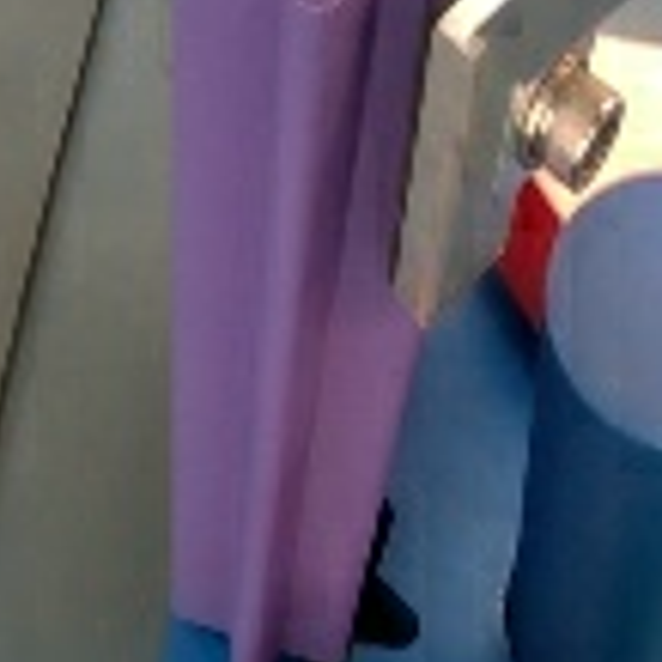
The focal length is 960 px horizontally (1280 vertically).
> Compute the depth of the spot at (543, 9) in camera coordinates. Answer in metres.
0.112 metres from the camera.
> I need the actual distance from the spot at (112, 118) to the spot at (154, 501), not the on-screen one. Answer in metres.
It's about 0.138 metres.
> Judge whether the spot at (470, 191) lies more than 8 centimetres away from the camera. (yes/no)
Yes
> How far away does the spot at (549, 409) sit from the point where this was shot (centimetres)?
16.1 centimetres, roughly.
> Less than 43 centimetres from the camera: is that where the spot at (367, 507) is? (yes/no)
Yes
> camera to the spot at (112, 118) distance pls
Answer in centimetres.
I'd estimate 39.4 centimetres.
